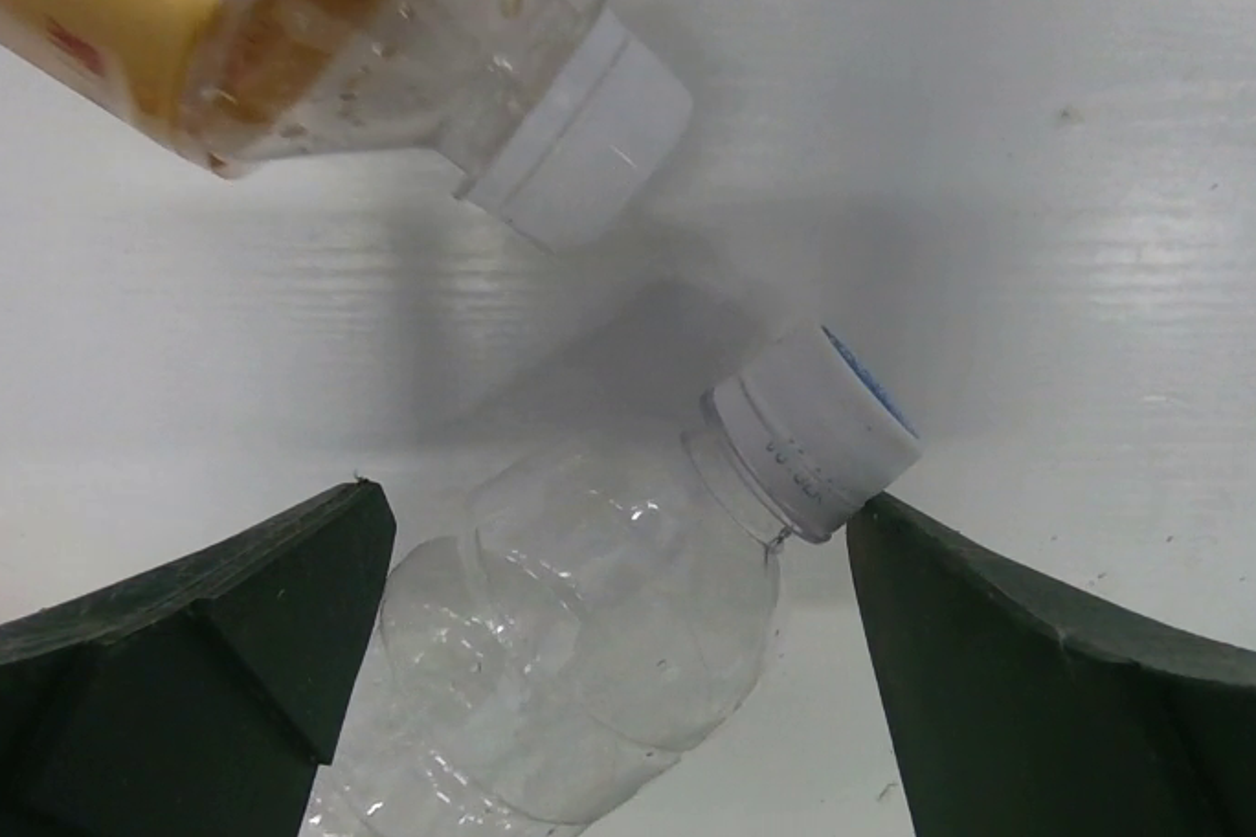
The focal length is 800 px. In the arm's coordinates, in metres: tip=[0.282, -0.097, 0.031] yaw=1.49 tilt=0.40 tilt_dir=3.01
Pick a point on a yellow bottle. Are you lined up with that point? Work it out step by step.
Yellow bottle: pixel (265, 61)
Going straight down, the gripper lands at: (617, 432)
Offset right in the image ~ -0.033 m
Offset up in the image ~ 0.079 m
Image right, in the arm's axes = (cos(yaw), sin(yaw)) = (cos(1.49), sin(1.49)) = (0.081, 0.997)
Image up, in the arm's axes = (-sin(yaw), cos(yaw)) = (-0.997, 0.081)
Move = offset right * image right + offset up * image up = -0.033 * (0.081, 0.997) + 0.079 * (-0.997, 0.081) = (-0.081, -0.027) m
Goal = tip + move = (0.282, -0.097) + (-0.081, -0.027) = (0.201, -0.124) m
Distance to move = sqrt((-0.081)**2 + (-0.027)**2) = 0.085 m
Lined up (within 0.02 m)? 0.085 >= 0.02, so no
